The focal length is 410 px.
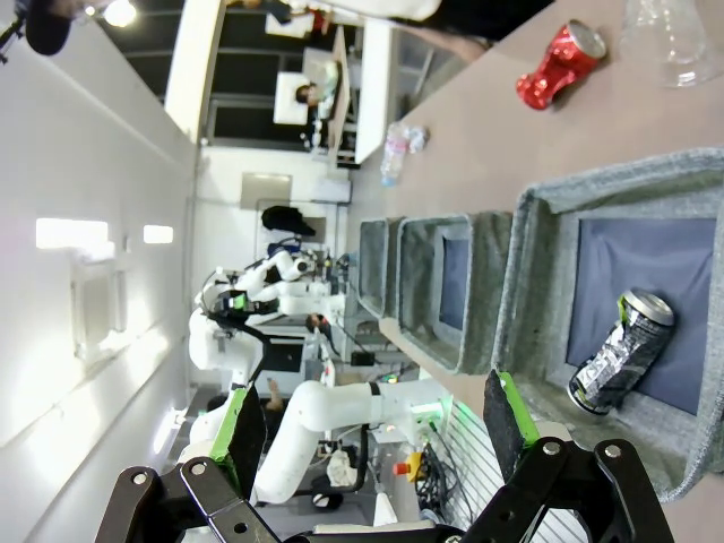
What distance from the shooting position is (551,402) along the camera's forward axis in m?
0.37

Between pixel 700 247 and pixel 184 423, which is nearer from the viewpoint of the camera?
pixel 700 247

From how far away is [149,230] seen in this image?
13.244 feet

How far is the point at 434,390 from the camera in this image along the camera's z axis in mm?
1083

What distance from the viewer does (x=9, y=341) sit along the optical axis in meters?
1.67

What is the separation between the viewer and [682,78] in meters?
0.25

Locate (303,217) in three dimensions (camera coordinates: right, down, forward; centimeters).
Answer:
(-87.1, -98.1, 616.7)

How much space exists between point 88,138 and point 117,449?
2.59 meters

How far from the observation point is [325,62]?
3.11m

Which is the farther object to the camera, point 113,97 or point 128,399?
point 128,399

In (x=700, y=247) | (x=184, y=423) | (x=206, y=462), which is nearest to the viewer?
(x=206, y=462)

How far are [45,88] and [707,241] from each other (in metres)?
2.88

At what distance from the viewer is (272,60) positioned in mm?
5790

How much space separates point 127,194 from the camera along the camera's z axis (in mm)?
3371

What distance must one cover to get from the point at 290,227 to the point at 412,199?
5270 millimetres

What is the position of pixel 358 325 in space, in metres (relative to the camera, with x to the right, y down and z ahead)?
(-0.022, 0.283, 2.747)

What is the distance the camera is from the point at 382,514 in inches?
46.64

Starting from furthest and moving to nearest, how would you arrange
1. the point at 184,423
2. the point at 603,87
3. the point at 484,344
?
the point at 184,423 → the point at 484,344 → the point at 603,87

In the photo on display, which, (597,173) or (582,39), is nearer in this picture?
(597,173)

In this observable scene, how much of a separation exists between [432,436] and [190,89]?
6260 mm

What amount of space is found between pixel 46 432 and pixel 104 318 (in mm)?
1237

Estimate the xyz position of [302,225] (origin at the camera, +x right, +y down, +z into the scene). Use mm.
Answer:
(-877, -851, 6102)

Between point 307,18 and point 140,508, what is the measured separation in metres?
5.58
